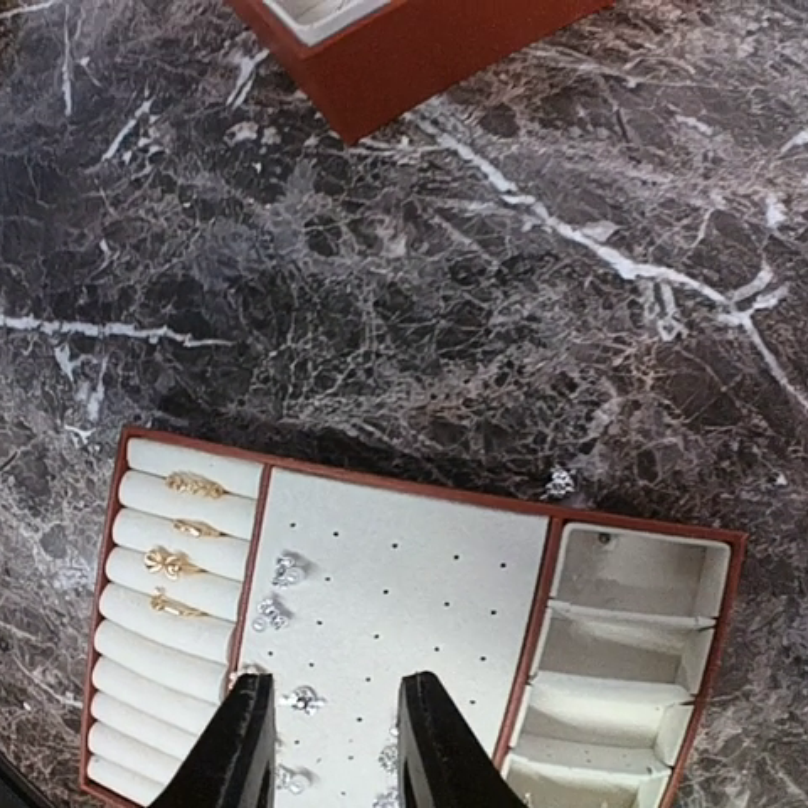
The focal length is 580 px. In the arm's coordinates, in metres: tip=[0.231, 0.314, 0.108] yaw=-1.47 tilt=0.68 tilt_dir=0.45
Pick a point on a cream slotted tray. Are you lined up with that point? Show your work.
Cream slotted tray: at (569, 627)
Going straight down, the gripper lands at: (404, 622)
Offset right in the picture ≈ 0.052 m
Offset up in the picture ≈ -0.005 m
Picture right, in the arm's axes = (cos(yaw), sin(yaw)) = (cos(-1.47), sin(-1.47)) = (0.101, -0.995)
Picture up, in the arm's axes = (-sin(yaw), cos(yaw)) = (0.995, 0.101)
Move = offset right × picture right + offset up × picture up = 0.052 × (0.101, -0.995) + (-0.005) × (0.995, 0.101) = (0.000, -0.052) m
Goal = tip + move = (0.231, 0.314) + (0.000, -0.052) = (0.231, 0.262) m
Distance to move = √(0.000² + (-0.052)²) = 0.052 m
Lined up (within 0.02 m)? 0.052 ≥ 0.02, so no
